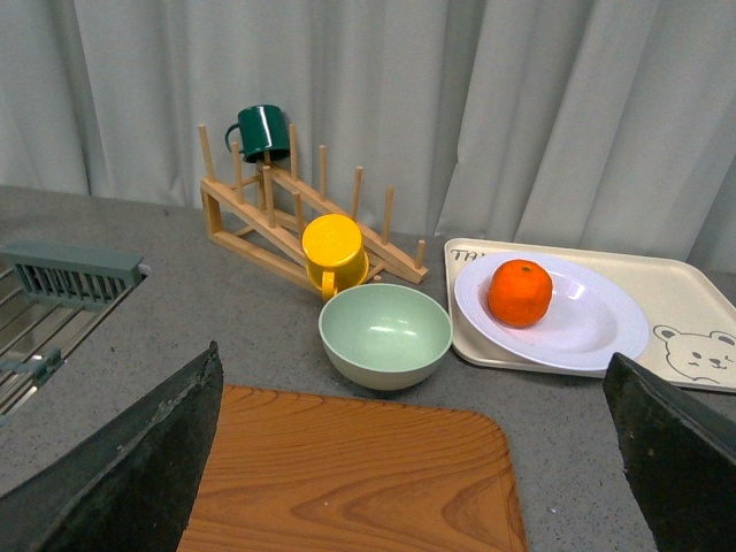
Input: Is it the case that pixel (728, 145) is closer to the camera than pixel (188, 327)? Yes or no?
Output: no
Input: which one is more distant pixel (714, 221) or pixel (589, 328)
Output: pixel (714, 221)
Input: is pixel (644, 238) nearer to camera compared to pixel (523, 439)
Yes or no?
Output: no
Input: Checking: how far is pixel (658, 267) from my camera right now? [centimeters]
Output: about 72.3 centimeters
